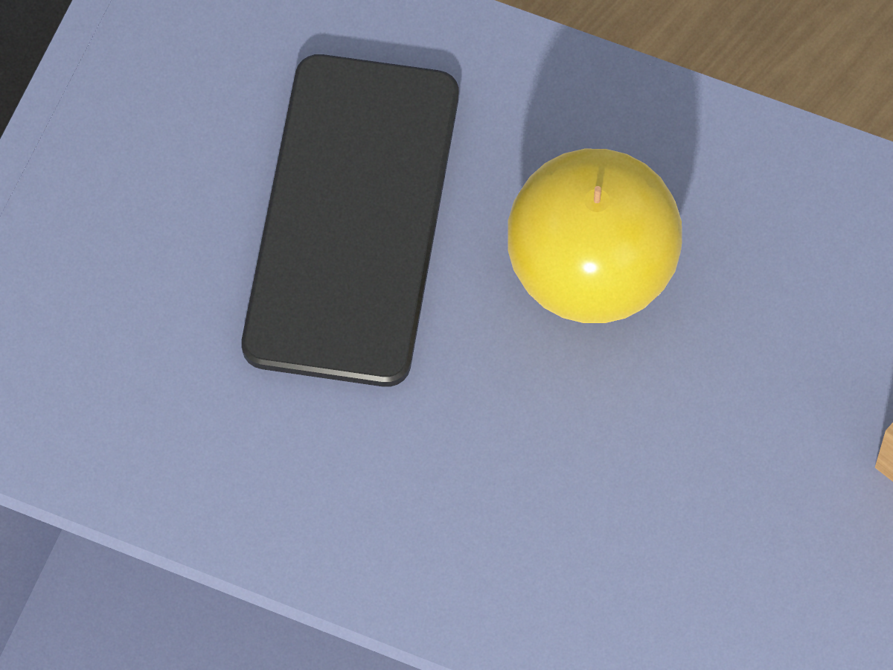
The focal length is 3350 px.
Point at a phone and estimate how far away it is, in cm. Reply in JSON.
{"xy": [351, 221], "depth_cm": 135.9}
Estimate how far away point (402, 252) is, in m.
1.353
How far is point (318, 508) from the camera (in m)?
1.318
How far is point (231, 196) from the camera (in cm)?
137.3
